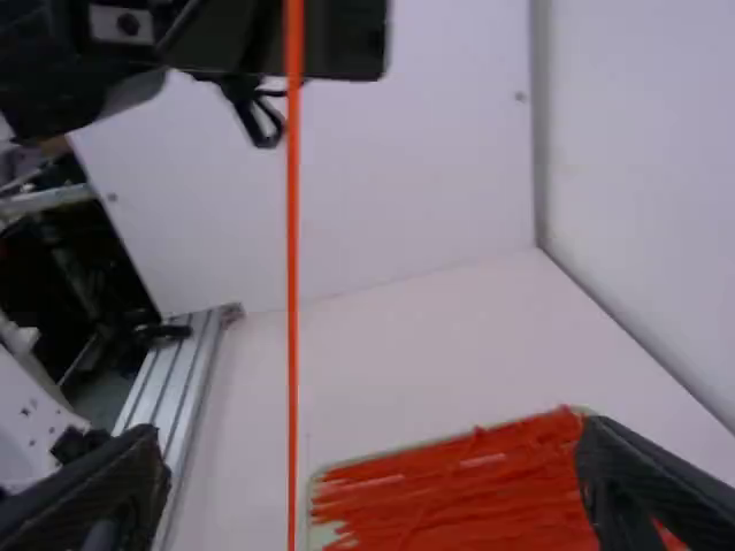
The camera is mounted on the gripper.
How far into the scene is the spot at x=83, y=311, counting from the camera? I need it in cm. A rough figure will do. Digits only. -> 207
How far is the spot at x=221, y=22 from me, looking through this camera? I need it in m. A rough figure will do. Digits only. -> 0.11
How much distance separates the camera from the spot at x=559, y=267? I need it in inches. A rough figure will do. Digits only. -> 35
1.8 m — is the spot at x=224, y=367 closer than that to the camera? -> yes
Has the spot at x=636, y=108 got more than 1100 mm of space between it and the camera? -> no
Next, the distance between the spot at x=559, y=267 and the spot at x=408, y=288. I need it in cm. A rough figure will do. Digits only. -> 30
